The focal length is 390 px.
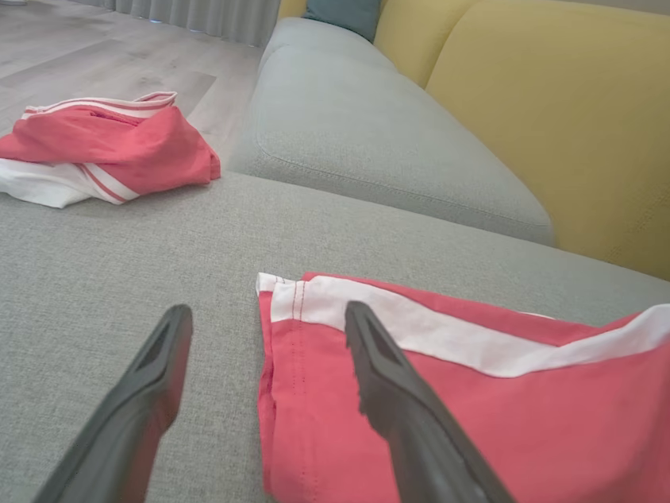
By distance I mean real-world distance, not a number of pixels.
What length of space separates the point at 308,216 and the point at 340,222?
1.28 inches

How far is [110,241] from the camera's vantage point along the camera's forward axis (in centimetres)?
25.4

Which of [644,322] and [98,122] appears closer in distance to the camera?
[644,322]

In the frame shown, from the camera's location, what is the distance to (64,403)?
6.18 inches

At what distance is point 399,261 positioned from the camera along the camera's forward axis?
0.346 meters

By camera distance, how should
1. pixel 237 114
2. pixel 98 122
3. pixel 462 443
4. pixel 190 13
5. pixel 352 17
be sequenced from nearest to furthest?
pixel 462 443, pixel 98 122, pixel 237 114, pixel 352 17, pixel 190 13

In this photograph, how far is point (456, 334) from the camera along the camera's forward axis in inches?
10.09

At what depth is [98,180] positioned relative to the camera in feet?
0.908

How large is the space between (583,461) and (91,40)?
2.808m

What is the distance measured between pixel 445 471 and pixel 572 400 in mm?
202

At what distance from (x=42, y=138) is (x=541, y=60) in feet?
3.371

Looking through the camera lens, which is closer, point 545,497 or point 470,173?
point 545,497

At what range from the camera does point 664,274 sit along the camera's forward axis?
0.688m

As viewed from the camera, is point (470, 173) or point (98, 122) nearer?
point (98, 122)

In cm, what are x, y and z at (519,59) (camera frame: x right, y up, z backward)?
(44.1, 46.3, -104.8)

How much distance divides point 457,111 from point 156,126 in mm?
1127

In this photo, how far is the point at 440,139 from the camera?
2.675 feet

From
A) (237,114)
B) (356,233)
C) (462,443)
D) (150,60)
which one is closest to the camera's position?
(462,443)

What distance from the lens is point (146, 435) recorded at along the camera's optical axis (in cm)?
6.4

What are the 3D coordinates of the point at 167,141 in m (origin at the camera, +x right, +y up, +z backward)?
(-0.138, 0.092, -0.310)

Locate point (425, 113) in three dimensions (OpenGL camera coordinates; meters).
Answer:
(0.208, 0.325, -0.989)

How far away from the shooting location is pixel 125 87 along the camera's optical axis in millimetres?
1616
